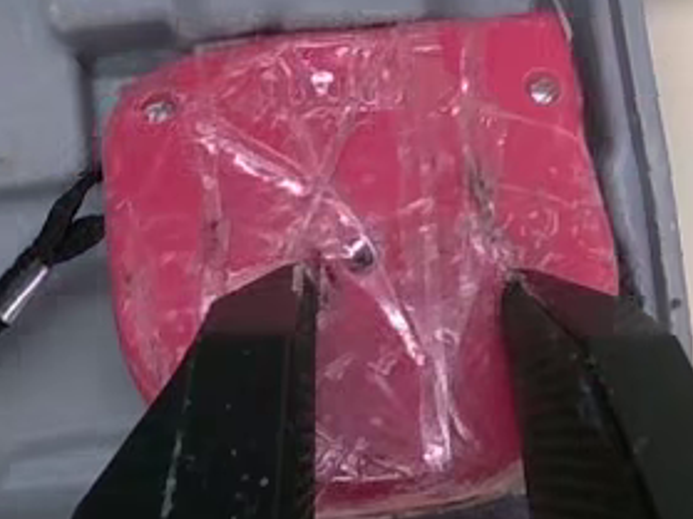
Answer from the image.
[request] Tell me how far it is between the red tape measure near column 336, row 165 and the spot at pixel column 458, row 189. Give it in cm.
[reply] Close to 1.4 centimeters.
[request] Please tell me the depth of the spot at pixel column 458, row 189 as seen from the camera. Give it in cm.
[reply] The spot at pixel column 458, row 189 sits about 10.5 centimeters away.
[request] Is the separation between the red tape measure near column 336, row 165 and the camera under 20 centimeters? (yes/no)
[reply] Yes
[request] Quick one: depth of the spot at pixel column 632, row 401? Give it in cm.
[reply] Close to 7.1 centimeters.
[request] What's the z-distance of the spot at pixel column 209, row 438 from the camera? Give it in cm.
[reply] It's roughly 6.9 centimeters from the lens.
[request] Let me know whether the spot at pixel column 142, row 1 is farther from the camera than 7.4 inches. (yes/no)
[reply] No
